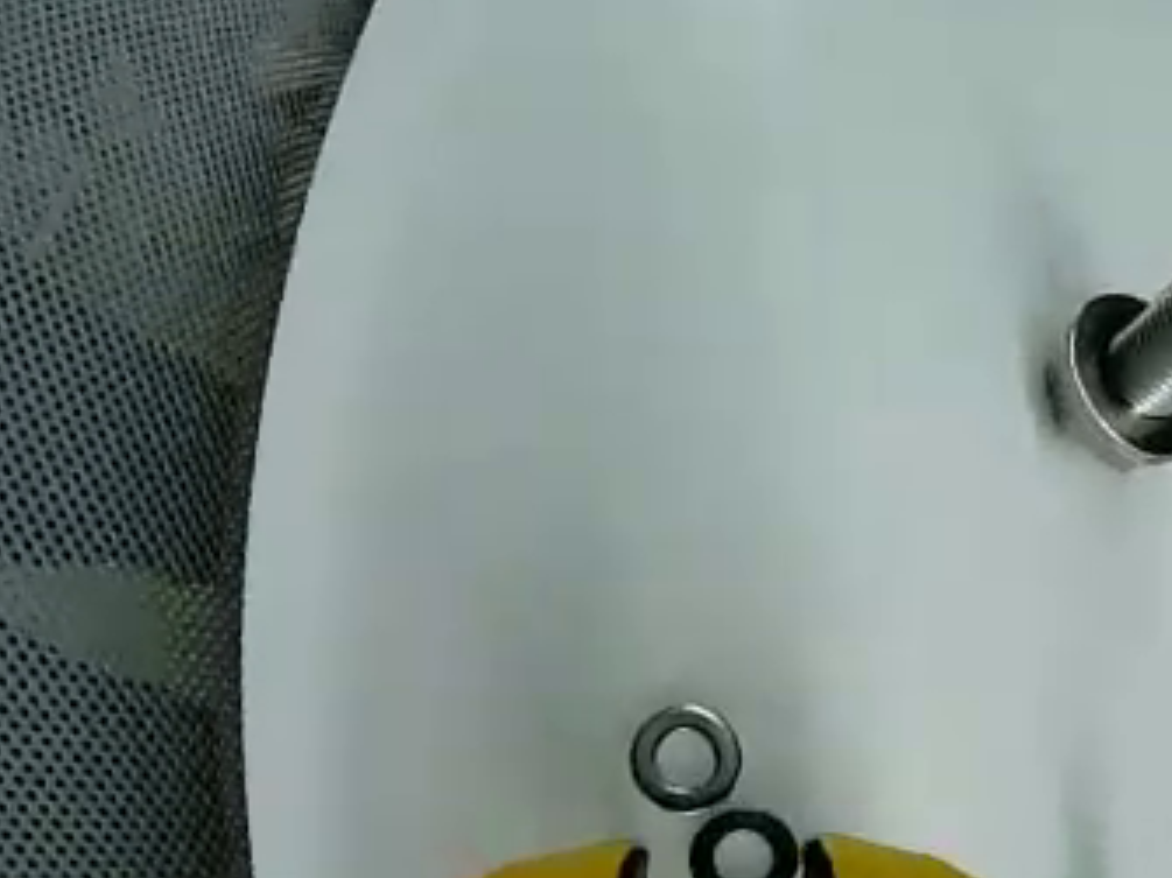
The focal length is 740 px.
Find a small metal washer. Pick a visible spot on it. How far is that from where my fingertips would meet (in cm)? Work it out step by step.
Where the fingertips would meet: at (755, 823), depth ≈ 12.8 cm
Small metal washer: at (687, 718), depth ≈ 13.2 cm
Forward = object depth - fingertip depth = 13.2 - 12.8 = 0.4 cm
Right of the fingertips ≈ -1.3 cm
Down from the fingertips ≈ -1.9 cm
Total distance = √(forward² + right² + down²) = √(0.4² + (-1.3)² + (-1.9)²) = 2.3 cm
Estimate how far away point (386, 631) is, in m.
0.135
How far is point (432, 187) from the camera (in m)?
0.162
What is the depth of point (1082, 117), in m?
0.173
